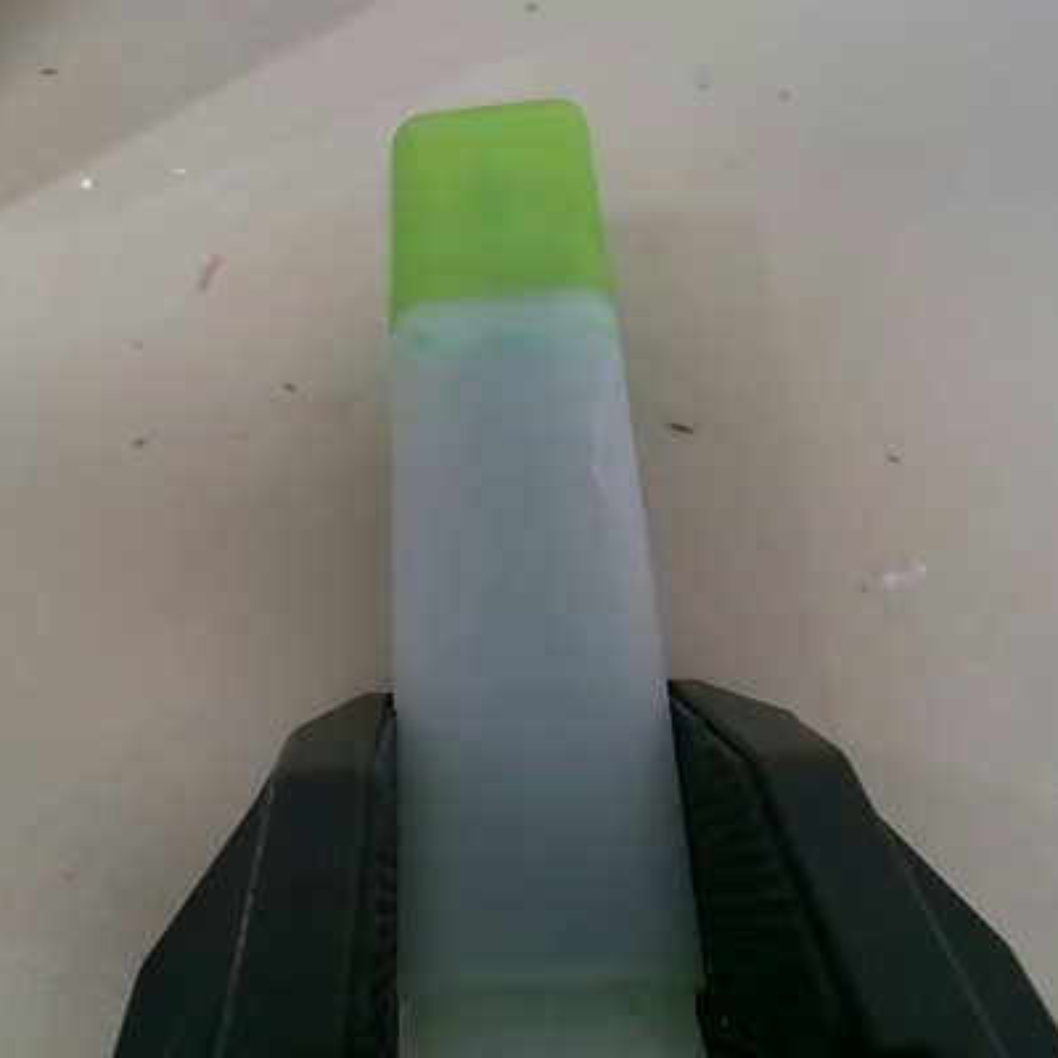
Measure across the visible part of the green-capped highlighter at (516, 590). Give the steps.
Physical span ≈ 2.2 cm
Edges: (395, 594), (651, 587)
Span in the image = sqrt((651 - 395)^2 + (594 - 587)^2) = 256 px
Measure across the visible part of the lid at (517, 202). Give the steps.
Physical span ≈ 2.1 cm
Edges: (392, 220), (596, 192)
Span in the image = sqrt((596 - 392)^2 + (220 - 192)^2) = 206 px
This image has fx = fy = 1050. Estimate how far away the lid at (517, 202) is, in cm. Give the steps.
Depth = focal length * physical span / span in the image = 1050 * 2.1 / 206 = 10.7 cm
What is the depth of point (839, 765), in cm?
7.2
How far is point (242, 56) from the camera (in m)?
0.163
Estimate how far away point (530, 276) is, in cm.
10.2
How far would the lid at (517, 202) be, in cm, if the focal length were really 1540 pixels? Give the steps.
Depth = focal length * physical span / span in the image = 1540 * 2.1 / 206 = 15.7 cm
